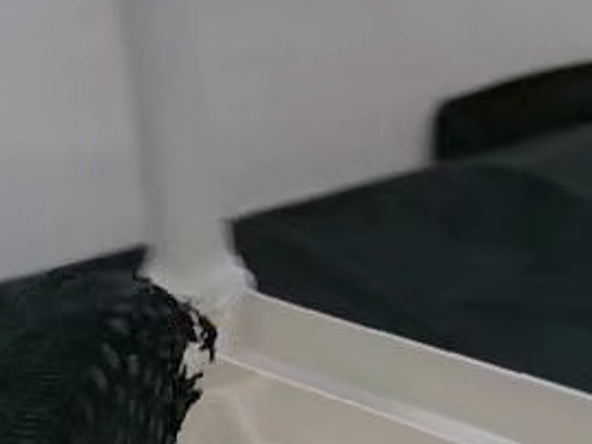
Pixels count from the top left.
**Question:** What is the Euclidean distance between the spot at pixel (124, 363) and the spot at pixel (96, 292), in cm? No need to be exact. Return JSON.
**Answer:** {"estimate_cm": 1}

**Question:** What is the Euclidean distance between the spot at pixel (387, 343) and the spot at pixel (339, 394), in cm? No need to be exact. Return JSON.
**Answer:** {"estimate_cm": 3}

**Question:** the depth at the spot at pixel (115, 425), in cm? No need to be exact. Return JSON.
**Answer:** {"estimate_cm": 8}

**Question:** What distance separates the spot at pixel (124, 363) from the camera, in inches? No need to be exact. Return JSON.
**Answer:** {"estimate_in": 3}

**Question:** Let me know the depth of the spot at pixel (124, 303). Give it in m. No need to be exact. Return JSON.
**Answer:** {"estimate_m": 0.09}

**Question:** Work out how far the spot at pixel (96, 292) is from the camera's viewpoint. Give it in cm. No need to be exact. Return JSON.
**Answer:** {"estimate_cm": 9}

